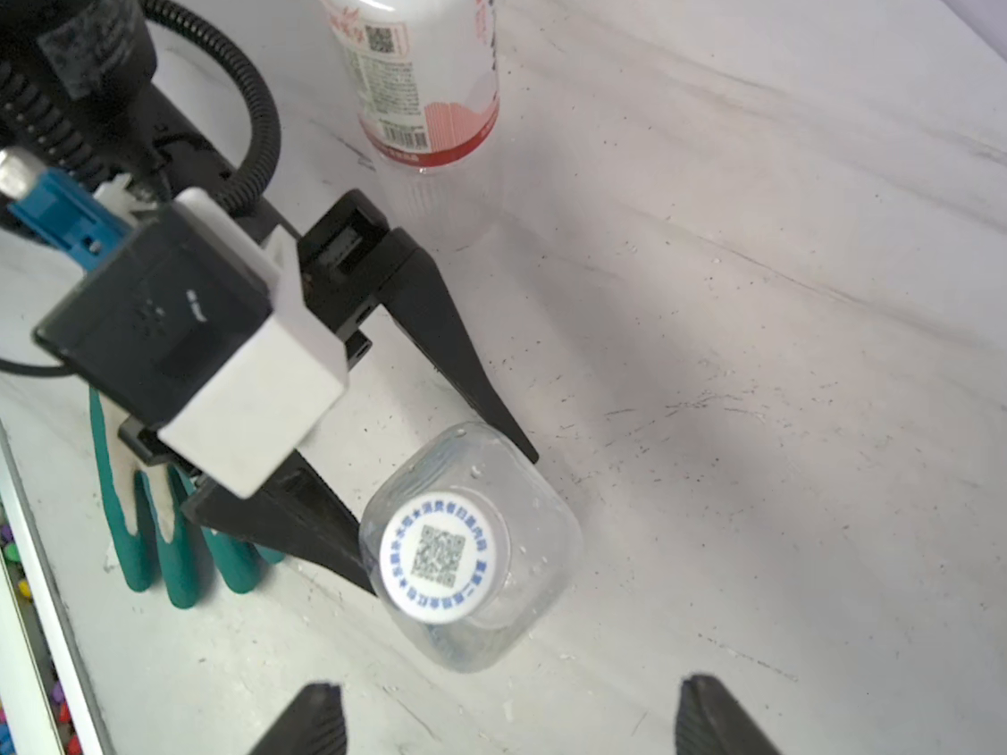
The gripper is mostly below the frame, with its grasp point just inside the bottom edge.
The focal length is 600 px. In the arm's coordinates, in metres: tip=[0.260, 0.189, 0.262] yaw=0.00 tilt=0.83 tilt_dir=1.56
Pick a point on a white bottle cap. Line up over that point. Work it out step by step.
White bottle cap: at (440, 566)
Where the gripper would land: (500, 643)
Gap right in the picture ≈ -0.016 m
Gap up in the picture ≈ 0.024 m
Picture right, in the arm's axes = (cos(yaw), sin(yaw)) = (cos(0.00), sin(0.00)) = (1.000, 0.000)
Picture up, in the arm's axes = (-sin(yaw), cos(yaw)) = (0.000, 1.000)
Move = gap right × picture right + gap up × picture up = -0.016 × (1.000, 0.000) + 0.024 × (0.000, 1.000) = (-0.016, 0.024) m
New position = tip + move = (0.260, 0.189) + (-0.016, 0.024) = (0.244, 0.213) m
Distance to move = √((-0.016)² + 0.024²) = 0.029 m
Lined up to begin with (within 0.02 m)? 0.029 ≥ 0.02, so no
